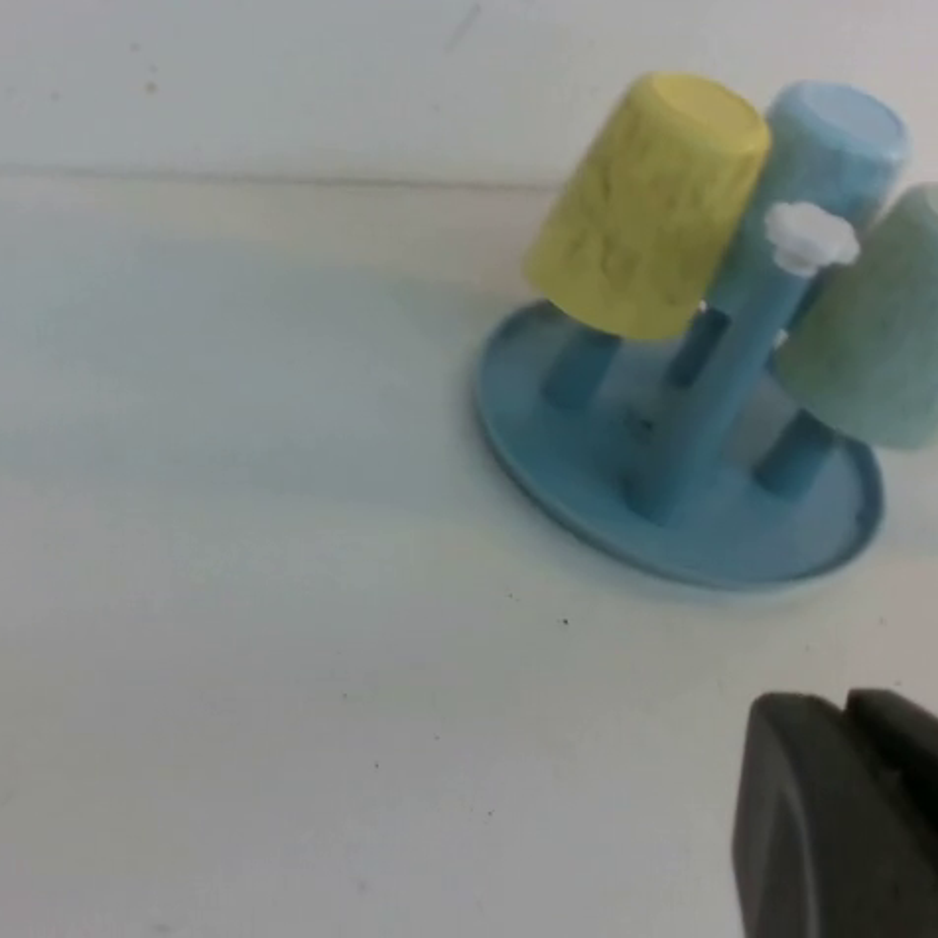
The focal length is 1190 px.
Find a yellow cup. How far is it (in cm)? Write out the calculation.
Location: (625, 253)
Edges: (582, 164), (726, 245)
Size in pixels = sqrt((726 - 582)^2 + (245 - 164)^2) = 165 px
Real size ≈ 6.2 cm
Depth = focal length * real size / size in pixels = 1190 * 6.2 / 165 = 44.7 cm
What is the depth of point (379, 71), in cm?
57.8
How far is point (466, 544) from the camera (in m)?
0.47
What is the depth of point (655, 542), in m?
0.49
